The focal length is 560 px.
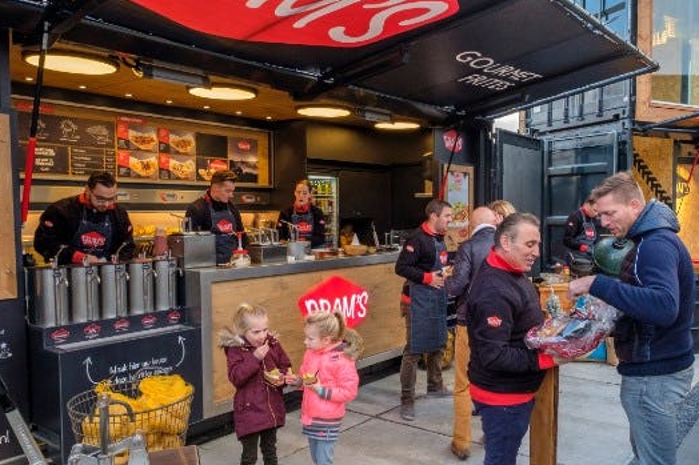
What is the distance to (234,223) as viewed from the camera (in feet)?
20.9

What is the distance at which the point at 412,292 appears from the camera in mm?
5391

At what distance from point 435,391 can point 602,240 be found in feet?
11.6

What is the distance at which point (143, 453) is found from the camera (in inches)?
98.6

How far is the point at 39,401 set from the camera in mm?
4211

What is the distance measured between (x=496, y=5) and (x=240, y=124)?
6.57 meters

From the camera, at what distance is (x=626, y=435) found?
14.4 feet

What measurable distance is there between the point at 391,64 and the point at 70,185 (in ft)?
17.3

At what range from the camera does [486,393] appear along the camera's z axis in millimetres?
2743

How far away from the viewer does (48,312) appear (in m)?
4.20

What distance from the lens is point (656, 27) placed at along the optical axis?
369 inches

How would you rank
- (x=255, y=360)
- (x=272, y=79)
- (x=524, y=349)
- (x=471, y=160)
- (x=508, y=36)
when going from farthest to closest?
1. (x=471, y=160)
2. (x=272, y=79)
3. (x=508, y=36)
4. (x=255, y=360)
5. (x=524, y=349)

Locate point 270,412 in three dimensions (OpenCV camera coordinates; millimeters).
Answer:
(-462, 1150, 3683)

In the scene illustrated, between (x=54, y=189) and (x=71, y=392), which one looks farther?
(x=54, y=189)

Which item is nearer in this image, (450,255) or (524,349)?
(524,349)

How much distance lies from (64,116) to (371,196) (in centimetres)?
499

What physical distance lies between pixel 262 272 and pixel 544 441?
123 inches

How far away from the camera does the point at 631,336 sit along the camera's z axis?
2455mm

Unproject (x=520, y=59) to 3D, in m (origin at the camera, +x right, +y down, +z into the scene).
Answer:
(1.61, -1.60, 4.94)

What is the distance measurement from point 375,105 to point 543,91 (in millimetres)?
1910

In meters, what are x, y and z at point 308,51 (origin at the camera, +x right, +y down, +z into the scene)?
(-0.29, -1.54, 4.90)

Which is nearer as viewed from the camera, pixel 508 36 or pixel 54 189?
pixel 508 36

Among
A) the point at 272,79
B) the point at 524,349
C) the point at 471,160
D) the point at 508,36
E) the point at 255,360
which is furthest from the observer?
the point at 471,160
